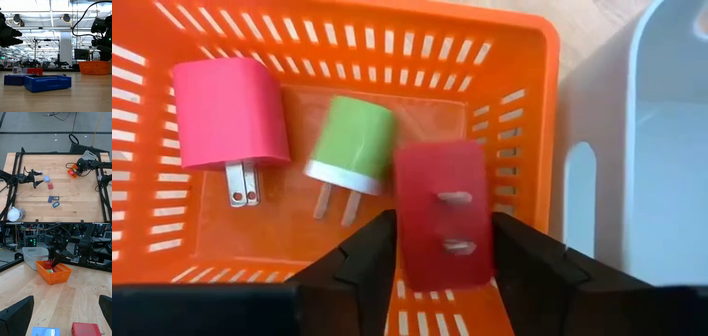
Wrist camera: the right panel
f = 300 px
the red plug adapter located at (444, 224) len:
4 cm
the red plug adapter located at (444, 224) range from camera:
9 cm
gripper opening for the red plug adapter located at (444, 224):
3 cm
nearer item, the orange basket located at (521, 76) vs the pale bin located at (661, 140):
the orange basket
